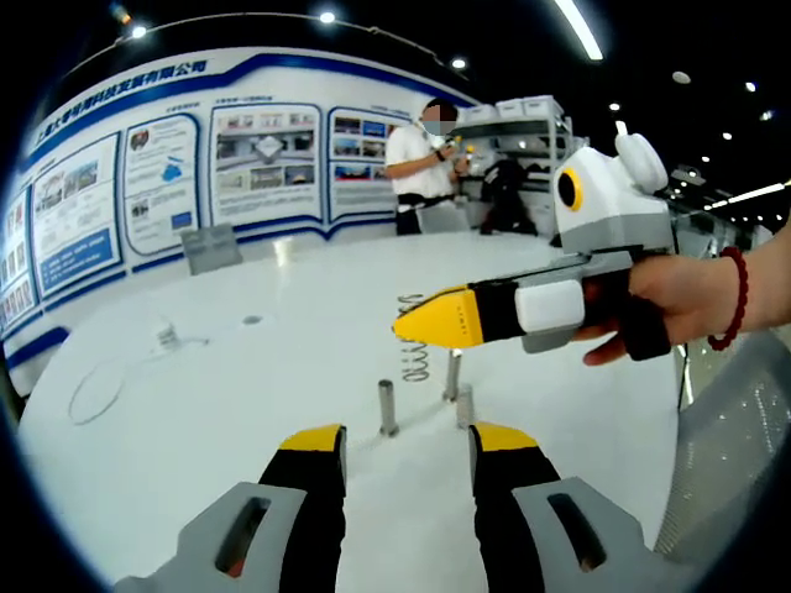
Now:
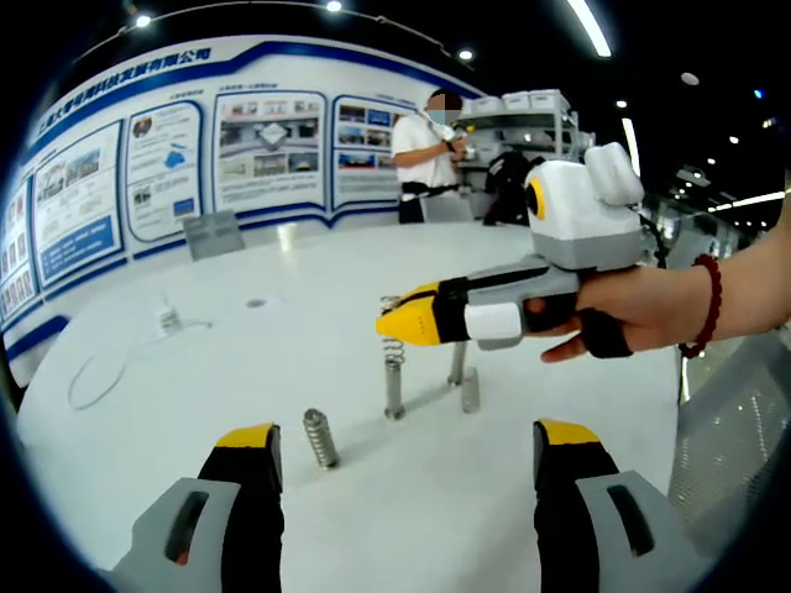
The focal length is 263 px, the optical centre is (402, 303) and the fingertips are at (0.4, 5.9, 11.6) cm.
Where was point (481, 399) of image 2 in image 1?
[476, 414]
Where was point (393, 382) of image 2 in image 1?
[387, 401]
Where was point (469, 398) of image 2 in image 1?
[464, 414]
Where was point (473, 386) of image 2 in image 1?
[469, 401]
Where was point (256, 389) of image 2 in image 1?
[254, 407]
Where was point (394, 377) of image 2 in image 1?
[388, 397]
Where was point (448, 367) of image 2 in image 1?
[443, 384]
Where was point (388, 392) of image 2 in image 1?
[382, 411]
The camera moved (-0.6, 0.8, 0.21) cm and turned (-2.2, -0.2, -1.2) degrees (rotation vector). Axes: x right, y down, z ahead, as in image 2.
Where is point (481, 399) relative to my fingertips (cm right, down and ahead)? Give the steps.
In image 1: (476, 414)
Lens distortion: small
Without the rotation = (476, 414) rotated by (2.2, 0.2, 1.2) degrees = (474, 404)
Disparity in x = 474 - 481 = -7 px, too small to triangulate
Depth by eye ≈ 23.4 cm
Right of the camera ≈ 7.7 cm
Down from the camera ≈ 9.3 cm
From the fingertips = (right, down, depth) - fingertips = (7.7, 9.3, 23.4) - (0.4, 5.9, 11.6) = (7.3, 3.4, 11.8) cm
Between the fingers? no
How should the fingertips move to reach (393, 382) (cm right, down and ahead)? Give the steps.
In image 1: (387, 401)
Lens distortion: small
Without the rotation = (387, 401) rotated by (2.2, 0.2, 1.2) degrees = (386, 389)
Disparity in x = 386 - 393 = -7 px, too small to triangulate
Depth by eye ≈ 19.7 cm
Right of the camera ≈ -0.7 cm
Down from the camera ≈ 6.1 cm
From the fingertips = (right, down, depth) - fingertips = (-0.7, 6.1, 19.7) - (0.4, 5.9, 11.6) = (-1.1, 0.2, 8.1) cm
Between the fingers? no
